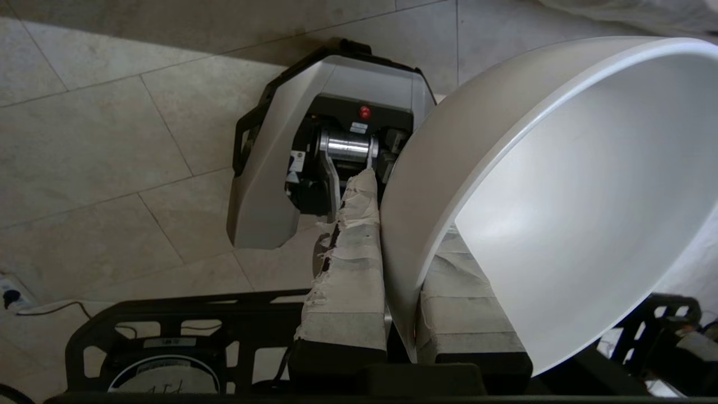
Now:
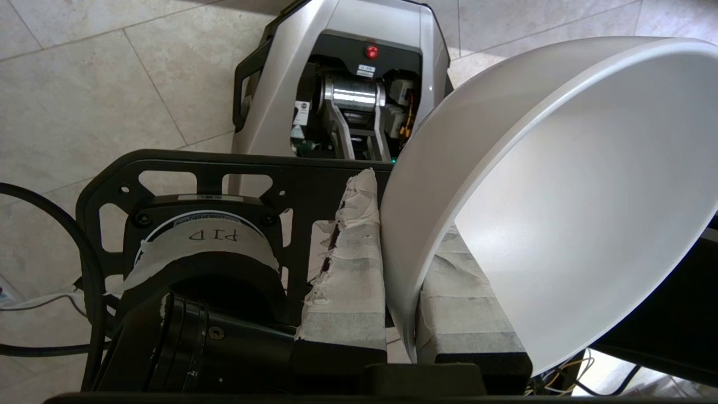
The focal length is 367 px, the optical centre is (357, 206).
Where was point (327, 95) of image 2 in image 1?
[322, 145]
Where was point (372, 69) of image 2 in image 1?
[365, 127]
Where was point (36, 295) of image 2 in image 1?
[50, 300]
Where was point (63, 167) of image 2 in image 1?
[80, 191]
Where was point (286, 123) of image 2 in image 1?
[283, 170]
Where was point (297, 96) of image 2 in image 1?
[293, 147]
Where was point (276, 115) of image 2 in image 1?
[273, 162]
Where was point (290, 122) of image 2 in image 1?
[286, 168]
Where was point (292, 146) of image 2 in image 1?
[287, 190]
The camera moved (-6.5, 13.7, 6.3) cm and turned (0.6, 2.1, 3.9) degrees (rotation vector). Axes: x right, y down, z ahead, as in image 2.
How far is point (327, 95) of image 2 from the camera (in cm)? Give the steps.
Match in image 1: (322, 145)
Lens distortion: small
With the camera's turn undone = (322, 145) rotated by (-0.6, -2.1, -3.9) degrees = (304, 152)
Shift in y = 152 - 95 = 57 px
Pixels from centre = 152 - 206 = -54 px
Depth = (focal length * move down - pixels from centre * move ahead) / shift = (367 * 13.7 - (-54) * 6.3) / 57 = (5027.9 - (-340.2)) / 57 = 5368.1 / 57 = 94.2 cm
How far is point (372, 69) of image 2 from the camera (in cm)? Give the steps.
Match in image 1: (365, 127)
Lens distortion: small
With the camera's turn undone = (365, 127) rotated by (-0.6, -2.1, -3.9) degrees = (346, 131)
Shift in y = 131 - 69 = 62 px
Pixels from centre = 131 - 206 = -75 px
Depth = (focal length * move down - pixels from centre * move ahead) / shift = (367 * 13.7 - (-75) * 6.3) / 62 = (5027.9 - (-472.5)) / 62 = 5500.4 / 62 = 88.7 cm
